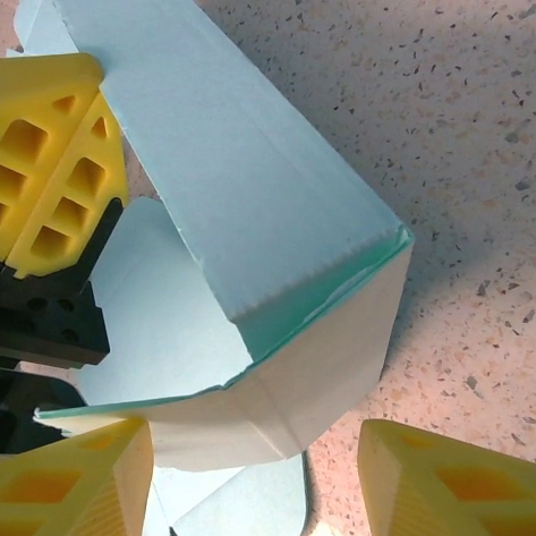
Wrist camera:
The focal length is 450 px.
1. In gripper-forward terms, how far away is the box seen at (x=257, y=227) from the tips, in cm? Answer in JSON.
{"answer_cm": 1.9}
